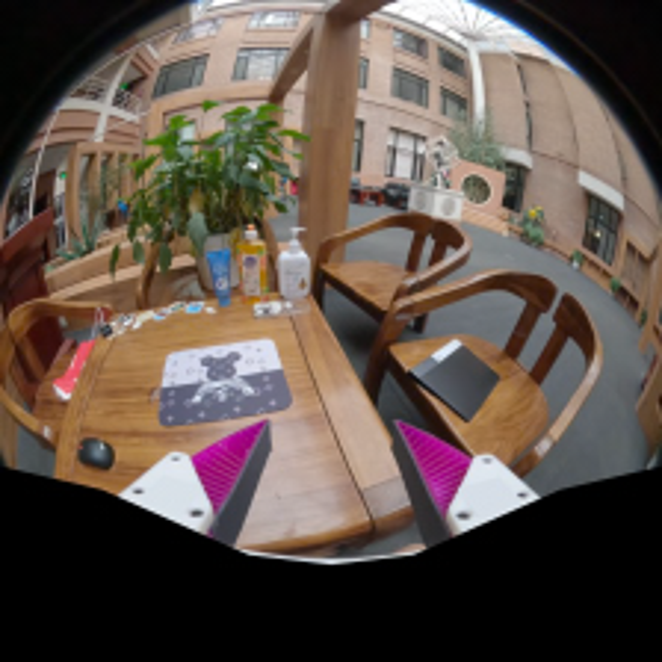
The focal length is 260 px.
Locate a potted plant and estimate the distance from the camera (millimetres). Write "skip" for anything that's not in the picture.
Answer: <202, 172>, 826mm
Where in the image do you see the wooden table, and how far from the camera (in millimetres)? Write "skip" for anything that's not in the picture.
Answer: <297, 415>, 415mm
